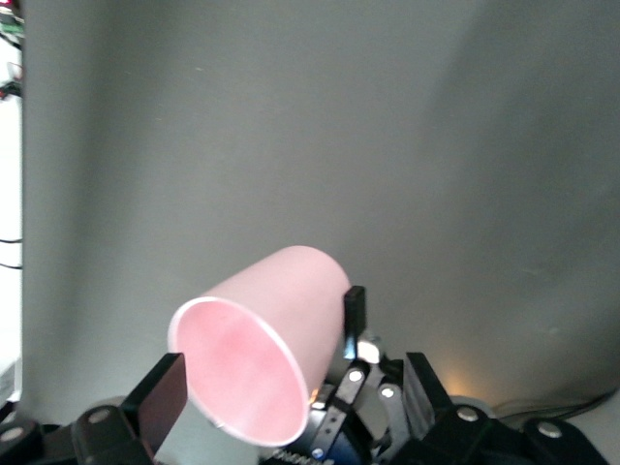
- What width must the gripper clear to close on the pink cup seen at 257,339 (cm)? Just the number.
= 9.2
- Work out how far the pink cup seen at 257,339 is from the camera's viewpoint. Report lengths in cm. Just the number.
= 24.8
